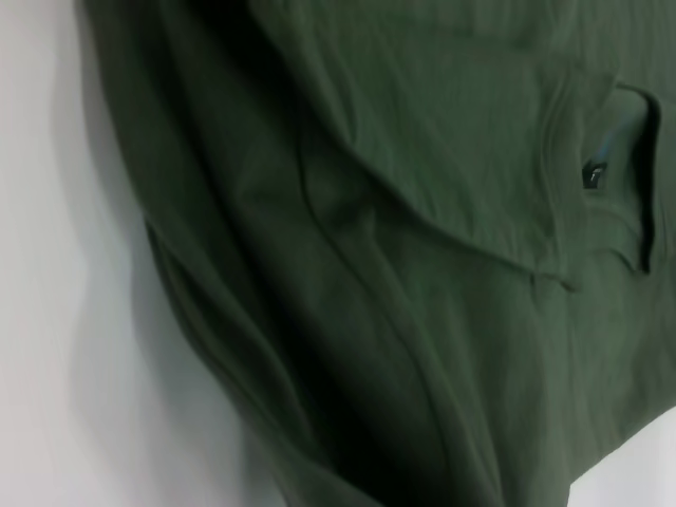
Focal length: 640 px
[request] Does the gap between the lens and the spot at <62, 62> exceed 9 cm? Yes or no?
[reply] yes
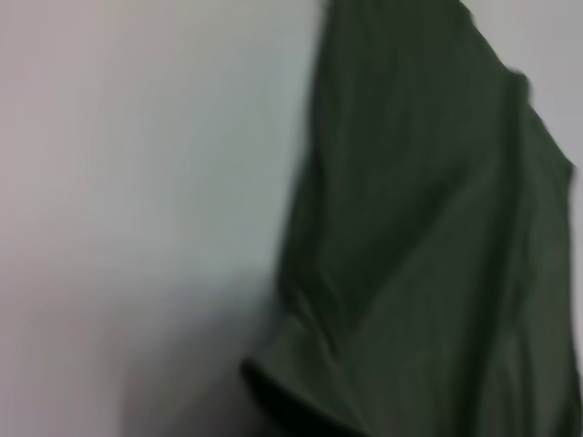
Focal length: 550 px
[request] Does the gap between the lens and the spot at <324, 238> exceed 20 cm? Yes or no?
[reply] yes
